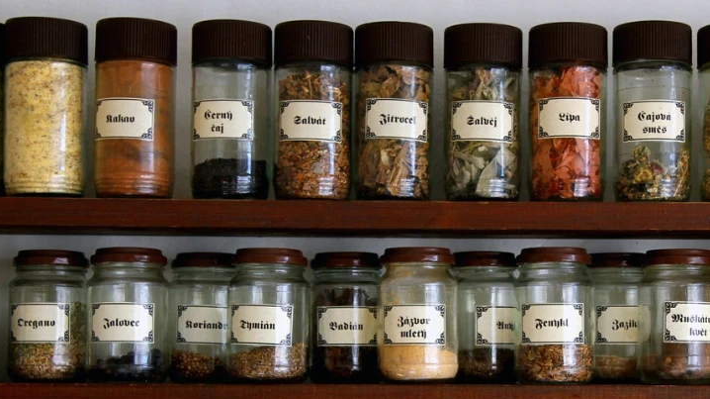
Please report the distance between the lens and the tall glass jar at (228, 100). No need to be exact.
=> Approximately 1.2 meters.
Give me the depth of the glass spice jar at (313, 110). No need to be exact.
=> The depth is 1.2 meters.
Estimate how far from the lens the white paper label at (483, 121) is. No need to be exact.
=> Its depth is about 1.2 meters.
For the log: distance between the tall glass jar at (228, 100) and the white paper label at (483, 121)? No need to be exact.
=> 0.2 meters
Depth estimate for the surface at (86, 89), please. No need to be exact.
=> Roughly 1.3 meters from the viewpoint.
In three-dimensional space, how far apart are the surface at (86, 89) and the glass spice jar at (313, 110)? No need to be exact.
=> My estimate is 0.2 meters.
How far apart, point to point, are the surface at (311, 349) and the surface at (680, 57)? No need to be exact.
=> ~0.4 meters
